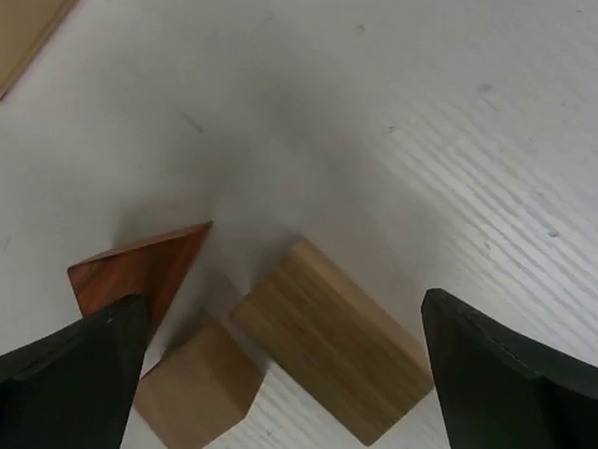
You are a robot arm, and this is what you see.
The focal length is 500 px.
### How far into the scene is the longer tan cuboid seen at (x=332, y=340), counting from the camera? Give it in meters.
0.155 meters

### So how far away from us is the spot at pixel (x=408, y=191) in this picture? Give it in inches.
6.6 inches

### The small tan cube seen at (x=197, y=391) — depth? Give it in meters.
0.155 meters

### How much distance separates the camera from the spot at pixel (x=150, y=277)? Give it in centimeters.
15.2 centimeters

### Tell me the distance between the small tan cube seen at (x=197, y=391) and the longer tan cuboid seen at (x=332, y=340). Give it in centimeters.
4.5 centimeters

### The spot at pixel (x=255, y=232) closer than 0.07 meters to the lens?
No

